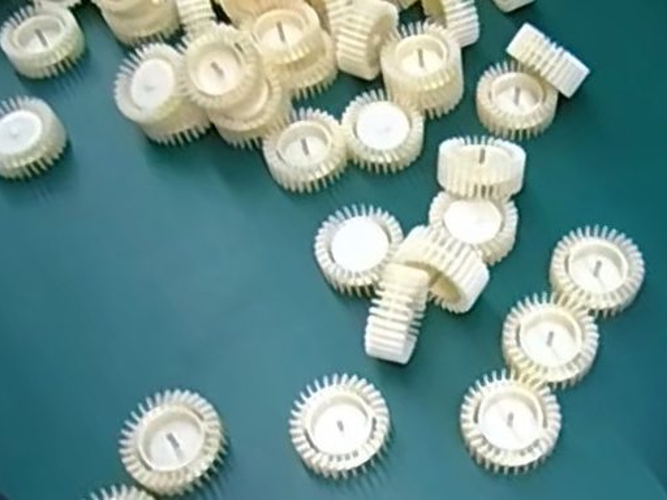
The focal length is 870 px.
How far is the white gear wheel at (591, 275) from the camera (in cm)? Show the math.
Opposite edges: (548, 270), (645, 270)
Physical size ≈ 3.4 cm
Size in the image = 645 - 548 = 97 px
Distance from the camera = focal length · physical size / size in the image = 870 · 3.4 / 97 = 30.5 cm
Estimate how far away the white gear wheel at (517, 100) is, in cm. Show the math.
Opposite edges: (475, 99), (558, 99)
Physical size ≈ 3.3 cm
Size in the image = 558 - 475 = 83 px
Distance from the camera = focal length · physical size / size in the image = 870 · 3.3 / 83 = 34.6 cm
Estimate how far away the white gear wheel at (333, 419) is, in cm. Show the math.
Opposite edges: (338, 373), (338, 479)
Physical size ≈ 3.5 cm
Size in the image = 479 - 373 = 106 px
Distance from the camera = focal length · physical size / size in the image = 870 · 3.5 / 106 = 28.7 cm
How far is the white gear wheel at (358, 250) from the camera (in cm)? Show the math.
Opposite edges: (379, 207), (332, 288)
Physical size ≈ 3.4 cm
Size in the image = √((379 - 332)² + (288 - 207)²) = 94 px
Distance from the camera = focal length · physical size / size in the image = 870 · 3.4 / 94 = 31.5 cm
